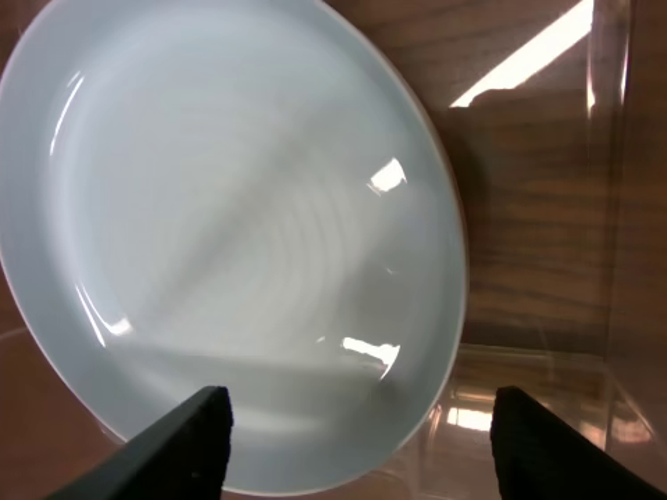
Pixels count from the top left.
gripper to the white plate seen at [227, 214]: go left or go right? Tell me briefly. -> With the gripper as reference, the white plate seen at [227, 214] sits to the left.
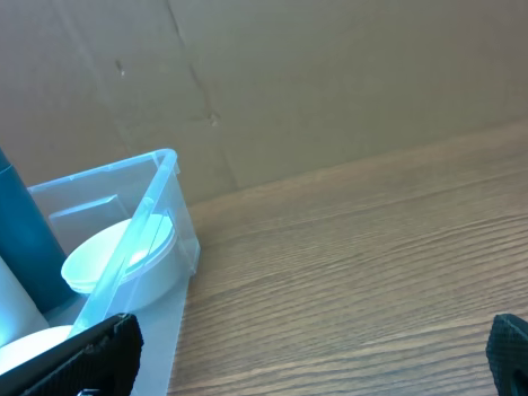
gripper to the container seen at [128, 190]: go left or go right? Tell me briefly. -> With the gripper as reference, the container seen at [128, 190] sits to the left.
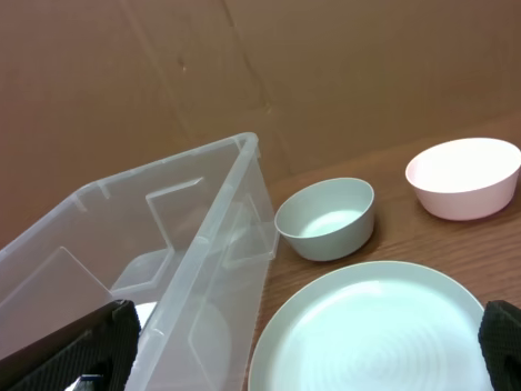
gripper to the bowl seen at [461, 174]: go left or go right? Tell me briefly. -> With the gripper as reference, the bowl seen at [461, 174] sits to the right.
